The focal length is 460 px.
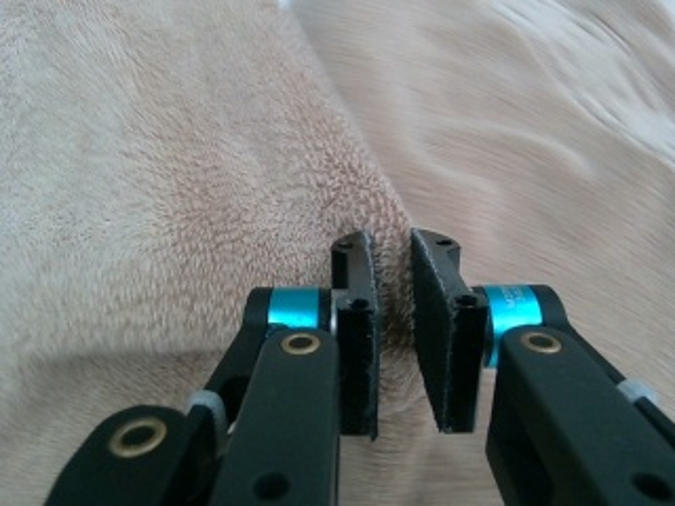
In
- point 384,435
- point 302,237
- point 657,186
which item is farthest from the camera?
point 657,186

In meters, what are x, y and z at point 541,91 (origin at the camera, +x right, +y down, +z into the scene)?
(0.112, -0.089, 0.249)

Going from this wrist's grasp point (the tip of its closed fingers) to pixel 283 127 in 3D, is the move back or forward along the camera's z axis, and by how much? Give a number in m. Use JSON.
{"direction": "forward", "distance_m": 0.035}

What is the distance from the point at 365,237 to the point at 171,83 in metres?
0.097

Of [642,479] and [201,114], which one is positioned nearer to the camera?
[642,479]

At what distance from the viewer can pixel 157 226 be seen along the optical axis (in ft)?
0.442

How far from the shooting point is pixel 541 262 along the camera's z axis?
0.640 feet

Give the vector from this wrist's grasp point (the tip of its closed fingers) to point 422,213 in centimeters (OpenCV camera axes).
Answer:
(2.9, -2.4, 9.7)

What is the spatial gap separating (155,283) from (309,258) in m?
0.043

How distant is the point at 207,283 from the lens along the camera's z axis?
4.96 inches

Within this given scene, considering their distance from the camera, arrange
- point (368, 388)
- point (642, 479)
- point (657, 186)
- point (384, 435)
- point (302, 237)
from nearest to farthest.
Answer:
1. point (642, 479)
2. point (368, 388)
3. point (302, 237)
4. point (384, 435)
5. point (657, 186)

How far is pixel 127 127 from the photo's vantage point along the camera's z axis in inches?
6.05

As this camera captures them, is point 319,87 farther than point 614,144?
No

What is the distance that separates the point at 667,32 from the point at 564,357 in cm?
30.7

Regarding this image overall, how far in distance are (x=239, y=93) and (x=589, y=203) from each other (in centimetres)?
16.2

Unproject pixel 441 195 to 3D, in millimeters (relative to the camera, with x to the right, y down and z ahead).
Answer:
(49, -27, 215)

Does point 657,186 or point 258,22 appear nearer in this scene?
point 258,22

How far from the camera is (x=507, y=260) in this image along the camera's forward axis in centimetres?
19.6

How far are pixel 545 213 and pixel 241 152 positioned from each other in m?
0.140

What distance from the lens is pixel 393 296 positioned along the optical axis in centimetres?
12.6

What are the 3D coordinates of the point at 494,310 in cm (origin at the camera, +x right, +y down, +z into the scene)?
(2.8, 1.0, 8.2)

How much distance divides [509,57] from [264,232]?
0.685 feet

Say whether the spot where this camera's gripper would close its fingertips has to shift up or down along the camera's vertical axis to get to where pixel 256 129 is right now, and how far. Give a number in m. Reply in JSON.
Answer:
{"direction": "up", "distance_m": 0.047}

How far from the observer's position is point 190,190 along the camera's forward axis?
0.462 feet

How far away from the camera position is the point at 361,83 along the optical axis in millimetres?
256

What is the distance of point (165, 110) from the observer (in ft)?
0.516

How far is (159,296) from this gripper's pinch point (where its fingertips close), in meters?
0.060
